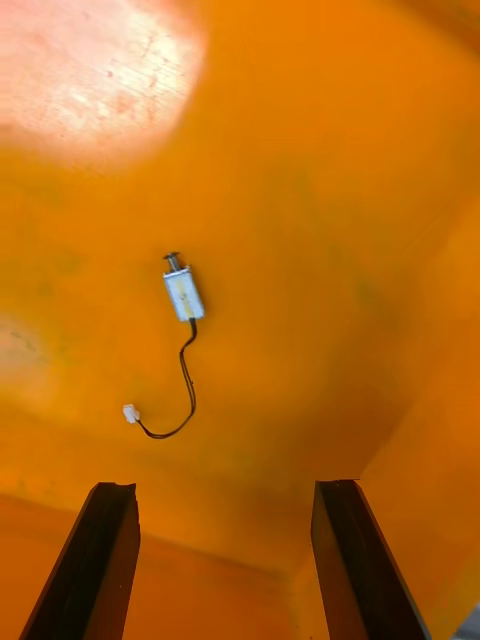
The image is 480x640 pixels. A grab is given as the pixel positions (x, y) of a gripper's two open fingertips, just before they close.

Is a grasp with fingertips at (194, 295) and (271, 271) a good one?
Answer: No

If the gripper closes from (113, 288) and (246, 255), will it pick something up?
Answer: Yes

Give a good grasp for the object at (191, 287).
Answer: [[149, 308], [226, 285]]

